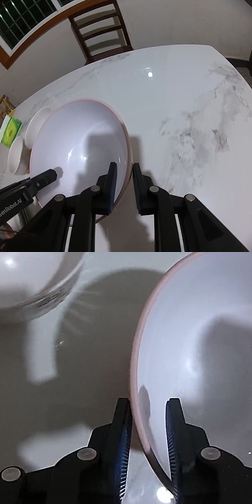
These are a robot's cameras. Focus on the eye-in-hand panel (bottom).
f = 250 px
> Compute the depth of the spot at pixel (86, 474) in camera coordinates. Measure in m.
0.076 meters
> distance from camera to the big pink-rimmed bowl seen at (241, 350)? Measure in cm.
17.5 centimeters
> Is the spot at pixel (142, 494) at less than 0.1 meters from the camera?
no
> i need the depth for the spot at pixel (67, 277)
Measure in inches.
5.4 inches
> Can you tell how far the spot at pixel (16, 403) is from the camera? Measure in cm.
17.7 centimeters
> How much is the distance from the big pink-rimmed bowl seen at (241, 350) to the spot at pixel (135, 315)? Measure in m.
0.093 meters
